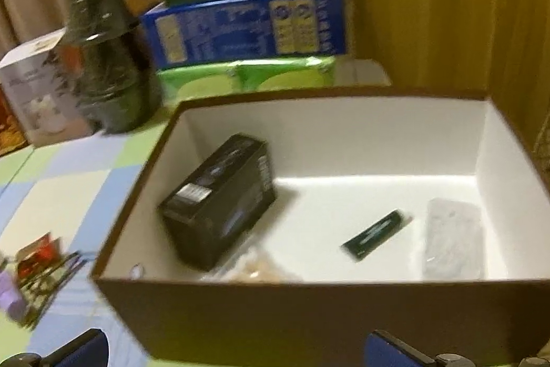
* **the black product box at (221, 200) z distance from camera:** 35.1 cm
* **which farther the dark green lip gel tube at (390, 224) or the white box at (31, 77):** the white box
